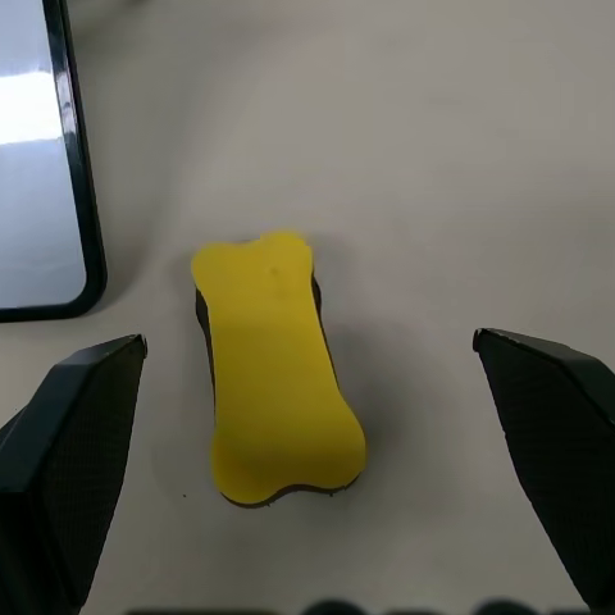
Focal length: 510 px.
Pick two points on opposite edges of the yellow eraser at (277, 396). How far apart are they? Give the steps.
Real size ≈ 6.3 cm
Edges: (250, 242), (294, 489)
Size in the image = √((294 - 250)² + (489 - 242)²) = 251 px
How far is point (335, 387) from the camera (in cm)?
12.0
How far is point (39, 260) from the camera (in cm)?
13.3
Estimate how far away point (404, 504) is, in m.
0.12
